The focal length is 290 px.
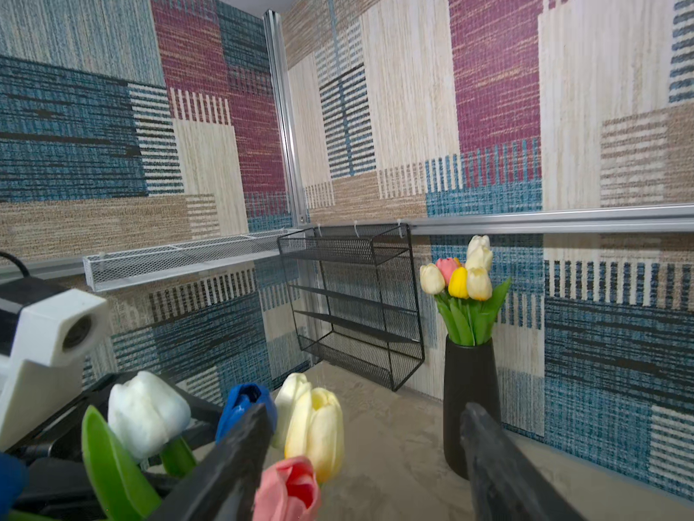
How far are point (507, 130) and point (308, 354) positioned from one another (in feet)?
2.611

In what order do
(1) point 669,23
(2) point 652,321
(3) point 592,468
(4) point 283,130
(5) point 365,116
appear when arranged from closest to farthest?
1. (1) point 669,23
2. (2) point 652,321
3. (3) point 592,468
4. (5) point 365,116
5. (4) point 283,130

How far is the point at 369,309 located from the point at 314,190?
352mm

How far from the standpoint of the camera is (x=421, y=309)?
67.7 centimetres

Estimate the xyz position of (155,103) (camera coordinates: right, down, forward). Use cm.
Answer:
(-40.6, -31.5, 65.1)

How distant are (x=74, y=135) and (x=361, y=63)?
57.0cm

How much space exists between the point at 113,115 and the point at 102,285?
314 millimetres

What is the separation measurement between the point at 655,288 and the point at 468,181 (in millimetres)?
313

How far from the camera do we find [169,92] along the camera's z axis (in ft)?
2.189

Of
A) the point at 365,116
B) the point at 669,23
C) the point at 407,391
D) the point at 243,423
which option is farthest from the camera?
the point at 407,391

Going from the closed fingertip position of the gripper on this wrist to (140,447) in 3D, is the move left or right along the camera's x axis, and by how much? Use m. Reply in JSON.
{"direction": "left", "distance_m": 0.114}

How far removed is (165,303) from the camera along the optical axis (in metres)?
0.681

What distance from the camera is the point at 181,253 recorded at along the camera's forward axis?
2.165 ft

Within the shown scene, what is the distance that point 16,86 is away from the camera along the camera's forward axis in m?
0.516

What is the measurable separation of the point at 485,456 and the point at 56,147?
76.5 cm

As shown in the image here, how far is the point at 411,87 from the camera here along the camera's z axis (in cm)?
57.1

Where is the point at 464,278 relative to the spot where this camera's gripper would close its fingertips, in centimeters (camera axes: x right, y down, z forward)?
(16.5, -2.5, 31.8)

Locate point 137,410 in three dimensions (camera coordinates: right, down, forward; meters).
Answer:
(-0.113, 0.076, 0.167)

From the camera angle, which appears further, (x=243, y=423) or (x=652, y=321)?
(x=652, y=321)

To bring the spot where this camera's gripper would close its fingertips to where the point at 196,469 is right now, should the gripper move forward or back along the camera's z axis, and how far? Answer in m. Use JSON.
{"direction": "back", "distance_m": 0.025}

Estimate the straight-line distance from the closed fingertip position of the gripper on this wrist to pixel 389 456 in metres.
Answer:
0.533

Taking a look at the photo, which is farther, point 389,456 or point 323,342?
point 323,342

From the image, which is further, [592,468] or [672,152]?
[592,468]

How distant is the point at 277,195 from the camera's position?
2.850 ft

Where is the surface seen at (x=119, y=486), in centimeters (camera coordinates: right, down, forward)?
(-10.5, 9.8, 14.4)

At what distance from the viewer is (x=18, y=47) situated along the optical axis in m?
0.515

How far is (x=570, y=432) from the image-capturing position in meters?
0.500
